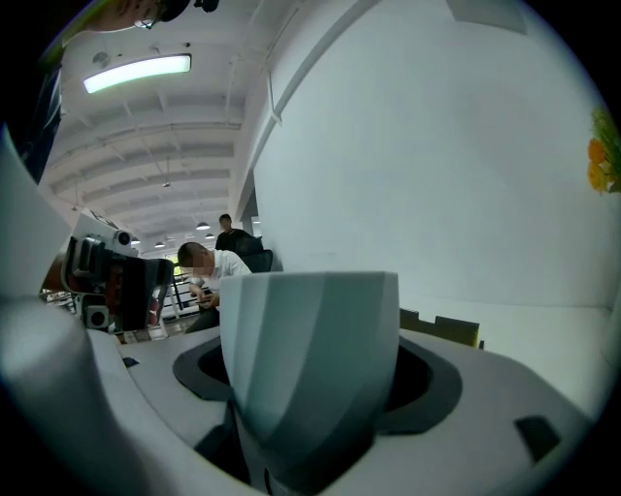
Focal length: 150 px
**Question:** Find the depth of point <213, 202>. In centimetres, please. Roughly is fine.
**Answer:** 466

**Question:** Depth estimate for point <436, 204>, please. In centimetres, please. Roughly is fine.
**Answer:** 33

**Question:** How long would a straight line from point <224, 262> to point <211, 155> be? In centimetres, please. Roughly is fine.
**Answer:** 341

**Question:** How far does the camera sit from point <199, 177>? In centimetres, please. Roughly is fine.
**Answer:** 339

**Question:** Work out whether point <331, 261> or point <305, 253> is the more distant one.
**Answer:** point <305, 253>

**Question:** What's the z-distance of point <224, 262> from the camera? In centimetres, please. Roughly is fine.
**Answer:** 86

**Question:** Let me know the depth of point <211, 155>. In centimetres, please. Roughly is fine.
**Answer:** 267

